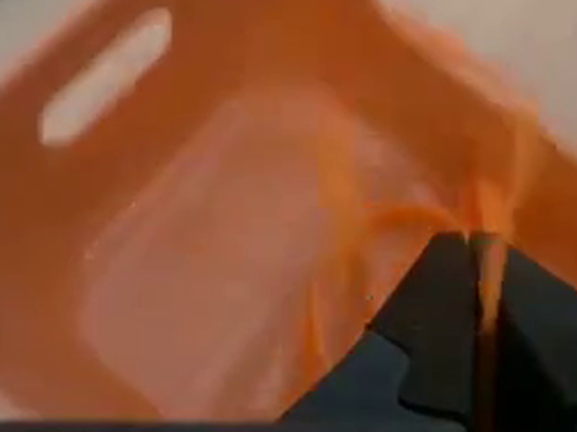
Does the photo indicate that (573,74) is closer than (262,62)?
No

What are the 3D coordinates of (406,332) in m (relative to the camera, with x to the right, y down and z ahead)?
(0.012, 0.011, 0.074)

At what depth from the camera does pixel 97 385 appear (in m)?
0.157

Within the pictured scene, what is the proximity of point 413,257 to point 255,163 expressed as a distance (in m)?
0.044

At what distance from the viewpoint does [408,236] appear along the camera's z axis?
17.5 centimetres

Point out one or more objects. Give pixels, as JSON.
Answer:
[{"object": "orange rubber band", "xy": [360, 234]}]

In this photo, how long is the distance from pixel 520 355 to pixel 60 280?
0.112m

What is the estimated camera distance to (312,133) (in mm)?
184

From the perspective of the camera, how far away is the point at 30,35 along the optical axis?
0.193m

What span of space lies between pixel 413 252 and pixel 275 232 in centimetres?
3.2

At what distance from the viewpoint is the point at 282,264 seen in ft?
0.571

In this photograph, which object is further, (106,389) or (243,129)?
(243,129)

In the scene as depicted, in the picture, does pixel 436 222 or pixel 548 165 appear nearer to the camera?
pixel 548 165

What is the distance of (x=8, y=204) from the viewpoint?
13.7 cm

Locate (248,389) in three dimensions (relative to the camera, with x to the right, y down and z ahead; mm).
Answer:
(-8, 37, 165)

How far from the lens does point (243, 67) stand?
17.5 centimetres

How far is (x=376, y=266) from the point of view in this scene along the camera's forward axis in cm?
17.3

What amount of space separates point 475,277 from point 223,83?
101mm
